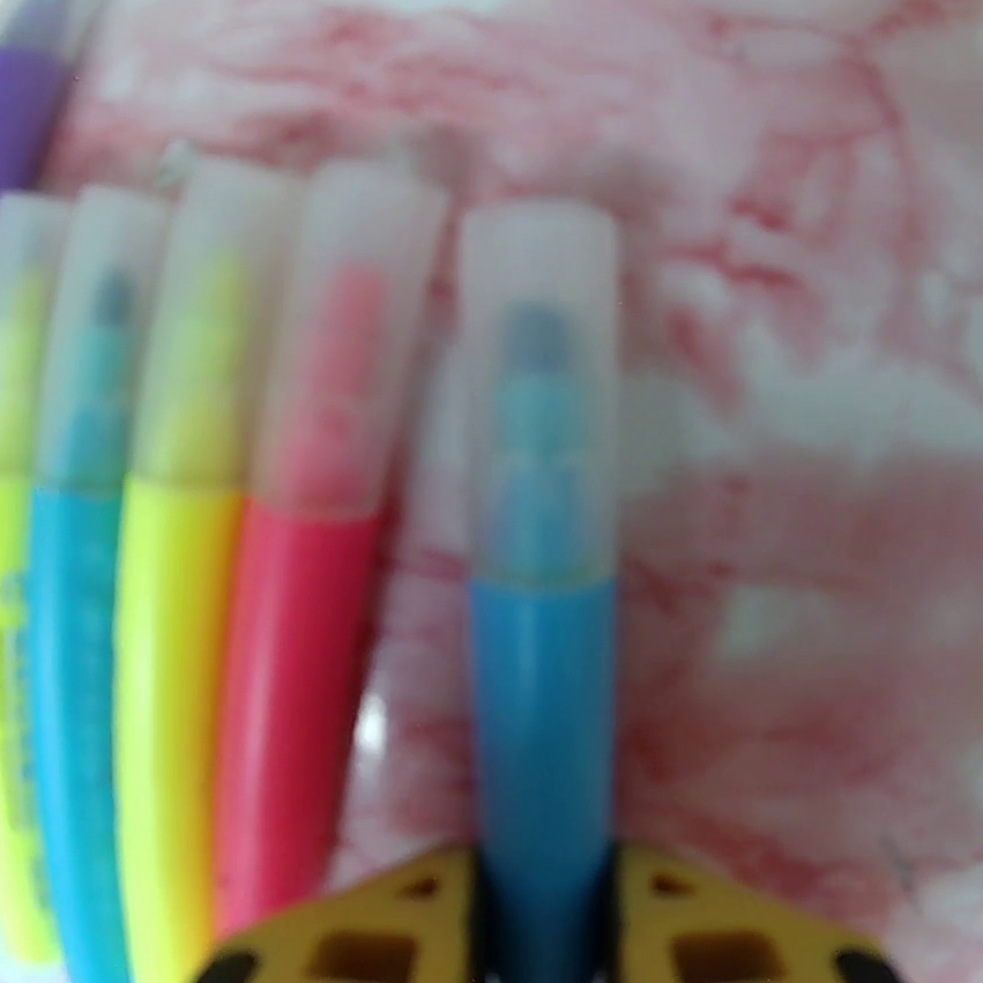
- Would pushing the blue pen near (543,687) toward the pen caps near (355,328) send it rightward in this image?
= no
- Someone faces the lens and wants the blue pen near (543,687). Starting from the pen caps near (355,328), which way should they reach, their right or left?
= left
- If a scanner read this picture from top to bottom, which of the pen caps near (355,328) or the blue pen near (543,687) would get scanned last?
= the blue pen
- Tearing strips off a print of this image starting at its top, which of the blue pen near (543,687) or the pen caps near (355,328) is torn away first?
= the pen caps
